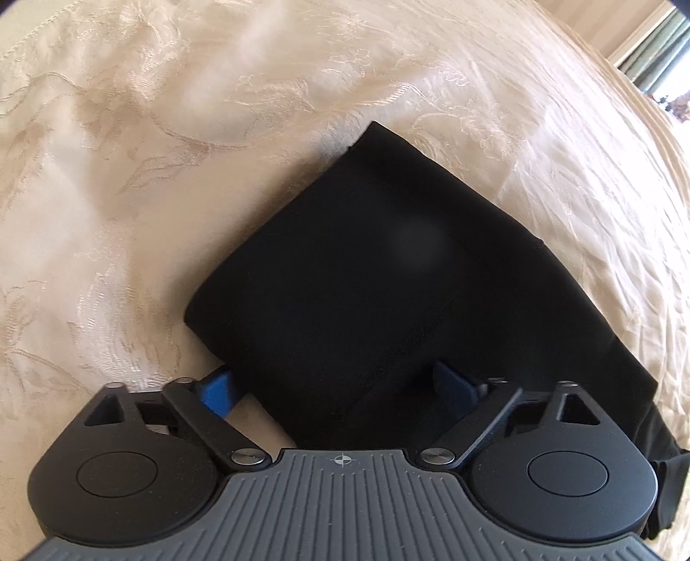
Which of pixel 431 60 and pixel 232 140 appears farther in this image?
pixel 431 60

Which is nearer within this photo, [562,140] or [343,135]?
[343,135]

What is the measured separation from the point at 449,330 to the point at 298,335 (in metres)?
0.065

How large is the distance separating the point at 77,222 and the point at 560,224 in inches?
12.78

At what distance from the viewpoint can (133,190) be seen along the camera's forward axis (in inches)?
5.35

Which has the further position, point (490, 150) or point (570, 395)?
point (490, 150)

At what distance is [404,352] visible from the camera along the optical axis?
0.427 feet

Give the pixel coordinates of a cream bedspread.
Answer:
(129, 194)

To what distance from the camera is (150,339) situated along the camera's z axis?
0.399 feet

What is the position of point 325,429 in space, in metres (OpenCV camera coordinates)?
(-0.007, 0.058, 0.123)

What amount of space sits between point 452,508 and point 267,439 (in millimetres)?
100

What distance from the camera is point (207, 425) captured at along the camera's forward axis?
72 millimetres

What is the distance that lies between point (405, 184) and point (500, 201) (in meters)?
0.088

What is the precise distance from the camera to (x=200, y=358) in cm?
12.9

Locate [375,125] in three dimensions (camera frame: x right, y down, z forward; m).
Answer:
(0.018, -0.088, 0.158)

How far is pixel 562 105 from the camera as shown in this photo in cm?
32.0

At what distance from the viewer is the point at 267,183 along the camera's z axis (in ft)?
0.505

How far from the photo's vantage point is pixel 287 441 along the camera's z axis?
128mm
